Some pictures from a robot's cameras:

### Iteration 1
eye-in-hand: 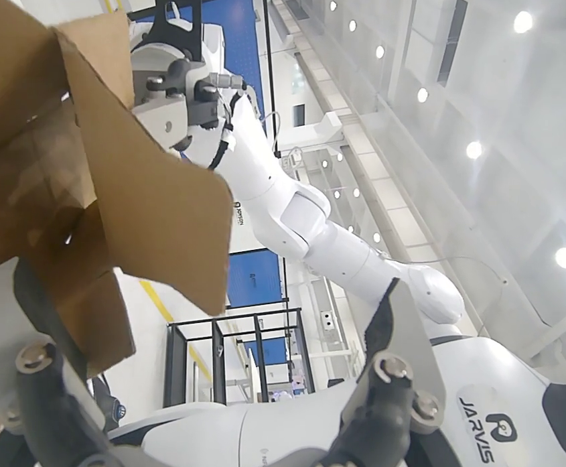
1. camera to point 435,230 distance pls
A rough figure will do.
~5.4 m
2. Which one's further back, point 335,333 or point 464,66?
point 335,333
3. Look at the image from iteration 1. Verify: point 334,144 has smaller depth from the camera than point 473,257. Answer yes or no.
no

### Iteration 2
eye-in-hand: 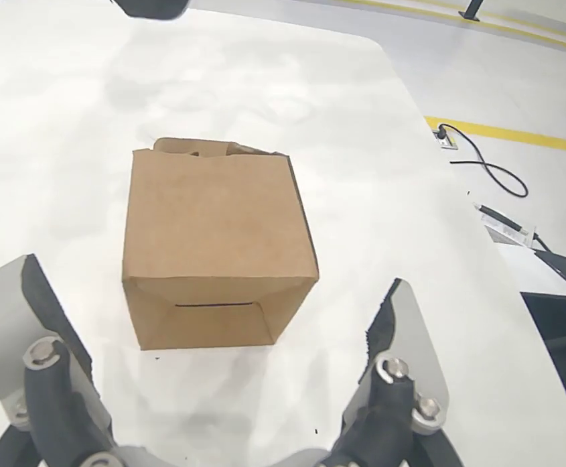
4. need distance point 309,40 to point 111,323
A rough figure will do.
~0.5 m
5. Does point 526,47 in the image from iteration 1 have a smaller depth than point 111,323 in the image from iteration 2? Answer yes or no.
no
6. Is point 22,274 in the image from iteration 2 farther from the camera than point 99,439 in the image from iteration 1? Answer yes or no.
yes
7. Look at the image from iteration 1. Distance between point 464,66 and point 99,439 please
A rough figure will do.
~5.4 m
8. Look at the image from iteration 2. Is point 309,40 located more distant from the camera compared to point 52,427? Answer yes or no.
yes
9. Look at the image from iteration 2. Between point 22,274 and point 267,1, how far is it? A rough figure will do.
~2.9 m
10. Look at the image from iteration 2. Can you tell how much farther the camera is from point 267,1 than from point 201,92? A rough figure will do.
~2.1 m
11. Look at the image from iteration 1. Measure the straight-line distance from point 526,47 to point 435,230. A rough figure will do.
~2.5 m
